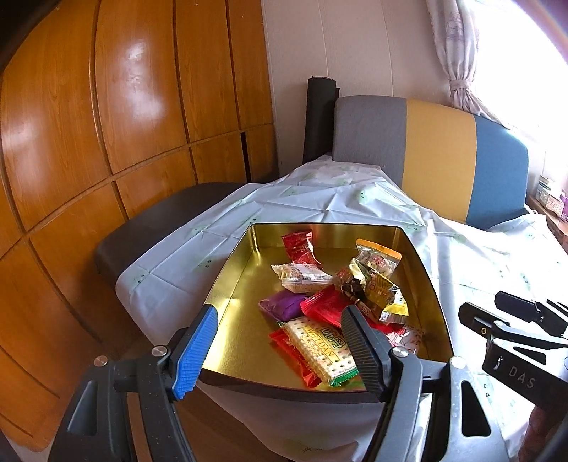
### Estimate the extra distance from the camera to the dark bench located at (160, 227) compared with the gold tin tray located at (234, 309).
about 25.3 cm

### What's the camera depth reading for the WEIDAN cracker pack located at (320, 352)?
about 19.2 cm

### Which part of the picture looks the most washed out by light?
The top right corner

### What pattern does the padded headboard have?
Vertical grey, yellow and blue panels

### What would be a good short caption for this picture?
Snack packets in a gold container

